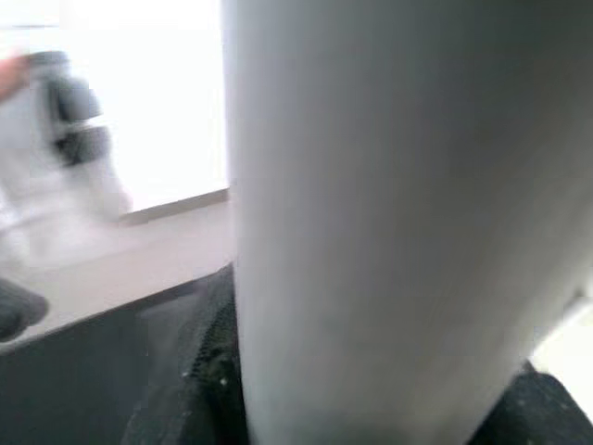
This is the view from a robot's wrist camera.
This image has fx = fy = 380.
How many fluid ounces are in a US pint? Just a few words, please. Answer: 16 US fluid ounces
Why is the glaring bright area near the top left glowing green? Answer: It's white, not green.
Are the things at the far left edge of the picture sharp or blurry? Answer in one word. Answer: Blurry
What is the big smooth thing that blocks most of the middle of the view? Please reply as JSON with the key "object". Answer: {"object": "unidentified smooth, plain grey object very close to the camera"}
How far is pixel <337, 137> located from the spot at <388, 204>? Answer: 0.010 m
